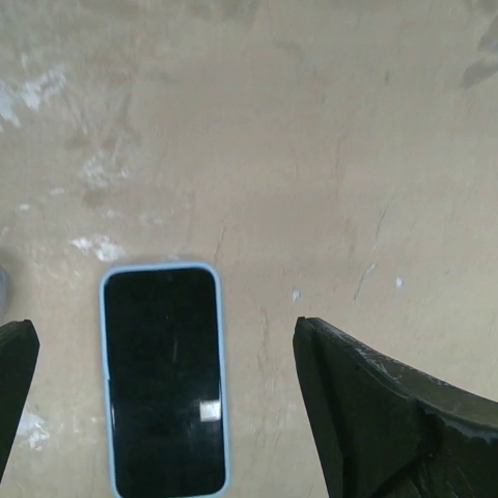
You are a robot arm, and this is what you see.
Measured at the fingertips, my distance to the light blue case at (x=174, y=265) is 13.0cm.
